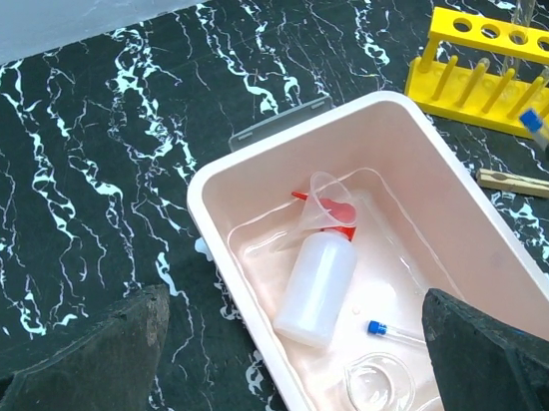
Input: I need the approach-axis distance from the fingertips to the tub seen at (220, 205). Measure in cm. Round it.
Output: About 19 cm
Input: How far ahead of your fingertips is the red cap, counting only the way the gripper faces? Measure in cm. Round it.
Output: About 21 cm
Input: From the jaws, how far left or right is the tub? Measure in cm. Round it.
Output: Left: 7 cm
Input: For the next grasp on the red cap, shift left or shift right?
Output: Right
